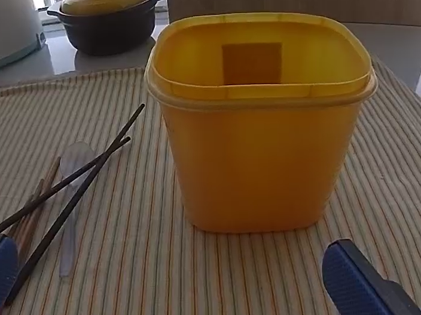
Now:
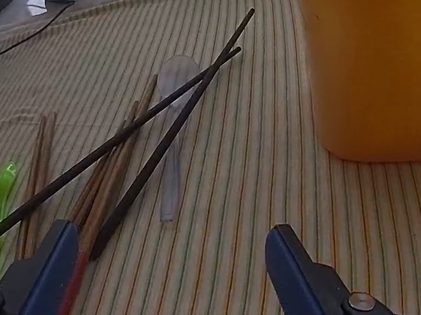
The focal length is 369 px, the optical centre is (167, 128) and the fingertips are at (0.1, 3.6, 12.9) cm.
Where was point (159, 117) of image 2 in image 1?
[60, 194]
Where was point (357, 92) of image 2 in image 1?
[205, 183]
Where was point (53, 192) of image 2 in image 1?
out of view
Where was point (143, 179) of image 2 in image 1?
[47, 243]
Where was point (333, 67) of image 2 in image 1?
[189, 168]
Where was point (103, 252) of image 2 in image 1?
[14, 300]
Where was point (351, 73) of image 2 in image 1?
[199, 170]
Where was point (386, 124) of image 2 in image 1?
[233, 206]
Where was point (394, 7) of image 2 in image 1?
[229, 127]
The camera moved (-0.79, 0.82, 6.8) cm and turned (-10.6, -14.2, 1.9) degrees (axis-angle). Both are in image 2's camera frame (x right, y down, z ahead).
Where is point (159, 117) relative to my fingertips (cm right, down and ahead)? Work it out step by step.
Same point in image 1: (60, 194)
Lens distortion: small
With the camera's turn undone = (60, 194) rotated by (10.6, 14.2, -1.9) degrees = (156, 125)
Parallax in y = 125 - 117 = 8 px, too small to triangulate
Depth ≈ 29.1 cm
Right of the camera = (x - centre x) × depth / focal length = (159 - 167) × 29.1 / 369 = -0.6 cm
Down from the camera = (y - centre y) × depth / focal length = (117 - 128) × 29.1 / 369 = -0.9 cm
Offset = (right, down, depth) - fingertips = (-0.6, -0.9, 29.1) - (0.1, 3.6, 12.9) = (-0.7, -4.5, 16.2) cm
Would the fingertips close on that exact spot? no
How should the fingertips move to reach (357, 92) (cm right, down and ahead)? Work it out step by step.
Same point in image 1: (205, 183)
Lens distortion: too large to triangulate
Depth ≈ 16.5 cm
Right of the camera ≈ 9.4 cm
Down from the camera ≈ -1.8 cm
Offset = (right, down, depth) - fingertips = (9.4, -1.8, 16.5) - (0.1, 3.6, 12.9) = (9.3, -5.4, 3.6) cm
Would the fingertips close on that exact spot? no
